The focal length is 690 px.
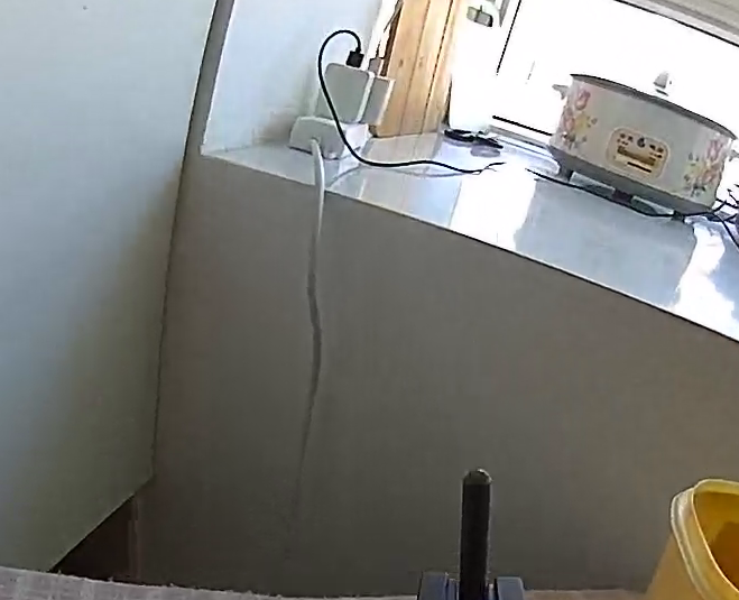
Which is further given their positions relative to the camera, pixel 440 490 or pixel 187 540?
pixel 187 540

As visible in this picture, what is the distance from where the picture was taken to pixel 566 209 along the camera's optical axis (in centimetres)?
68.6

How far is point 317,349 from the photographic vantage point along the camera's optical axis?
0.528 m

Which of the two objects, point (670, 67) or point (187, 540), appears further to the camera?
point (670, 67)

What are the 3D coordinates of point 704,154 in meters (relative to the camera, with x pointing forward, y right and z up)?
(0.841, 0.438, 0.211)

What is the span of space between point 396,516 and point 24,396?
308 mm

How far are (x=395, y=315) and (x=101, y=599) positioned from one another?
0.926ft

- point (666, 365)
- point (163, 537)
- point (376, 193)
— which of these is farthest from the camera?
point (163, 537)

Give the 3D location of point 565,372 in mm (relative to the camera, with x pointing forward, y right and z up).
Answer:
(471, 137, -50)

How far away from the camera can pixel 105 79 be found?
16.30 inches

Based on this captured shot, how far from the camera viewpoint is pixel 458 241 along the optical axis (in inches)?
18.82

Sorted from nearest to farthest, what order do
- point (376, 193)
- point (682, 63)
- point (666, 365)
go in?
point (666, 365) → point (376, 193) → point (682, 63)

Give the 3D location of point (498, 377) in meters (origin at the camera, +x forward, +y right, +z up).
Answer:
(0.490, 0.092, -0.055)

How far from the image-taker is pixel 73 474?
0.515m

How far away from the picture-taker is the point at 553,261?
1.558 ft

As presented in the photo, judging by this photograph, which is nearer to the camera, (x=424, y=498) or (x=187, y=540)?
(x=424, y=498)

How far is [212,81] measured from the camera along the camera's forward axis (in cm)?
51.3

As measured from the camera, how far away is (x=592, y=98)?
0.875 meters

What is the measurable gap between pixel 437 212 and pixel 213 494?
32.7cm

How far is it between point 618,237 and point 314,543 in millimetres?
398

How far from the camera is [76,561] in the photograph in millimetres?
620

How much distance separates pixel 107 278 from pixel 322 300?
6.47 inches

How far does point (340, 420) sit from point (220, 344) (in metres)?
0.120
